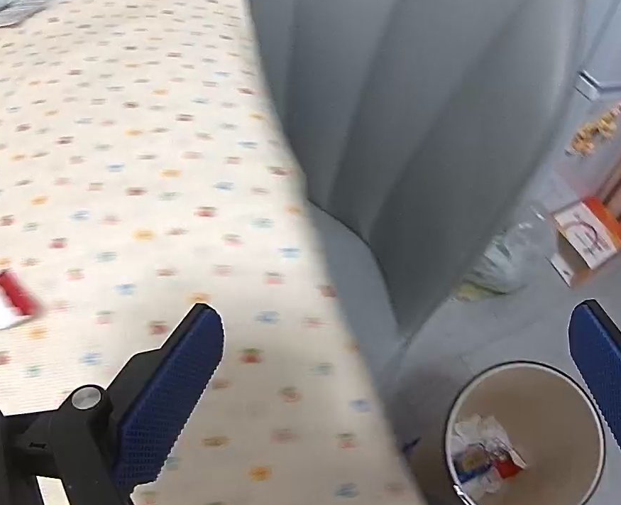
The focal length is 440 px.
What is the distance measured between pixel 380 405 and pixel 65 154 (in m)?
0.243

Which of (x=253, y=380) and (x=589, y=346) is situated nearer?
(x=589, y=346)

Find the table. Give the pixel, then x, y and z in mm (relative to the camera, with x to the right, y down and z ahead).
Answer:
[125,156], at (-121, -56, 259)

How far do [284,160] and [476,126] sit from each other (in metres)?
0.218

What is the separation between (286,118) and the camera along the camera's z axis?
1.944 feet

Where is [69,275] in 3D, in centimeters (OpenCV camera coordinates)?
(-12.9, 1.7, 20.7)

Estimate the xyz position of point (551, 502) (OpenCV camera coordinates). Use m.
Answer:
(0.315, 0.378, 0.484)

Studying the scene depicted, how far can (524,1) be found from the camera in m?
0.328

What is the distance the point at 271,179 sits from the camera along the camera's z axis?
263 mm

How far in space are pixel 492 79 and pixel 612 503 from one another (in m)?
1.042

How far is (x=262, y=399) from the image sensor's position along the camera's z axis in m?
0.185

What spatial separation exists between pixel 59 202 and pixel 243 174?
0.387 ft

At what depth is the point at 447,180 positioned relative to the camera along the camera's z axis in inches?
17.24

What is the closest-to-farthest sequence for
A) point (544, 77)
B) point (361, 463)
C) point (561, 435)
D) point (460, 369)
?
point (361, 463)
point (544, 77)
point (561, 435)
point (460, 369)

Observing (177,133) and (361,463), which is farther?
(177,133)

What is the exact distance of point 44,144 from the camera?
0.257 meters

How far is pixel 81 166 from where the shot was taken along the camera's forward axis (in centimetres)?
24.9

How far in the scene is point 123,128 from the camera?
0.895ft
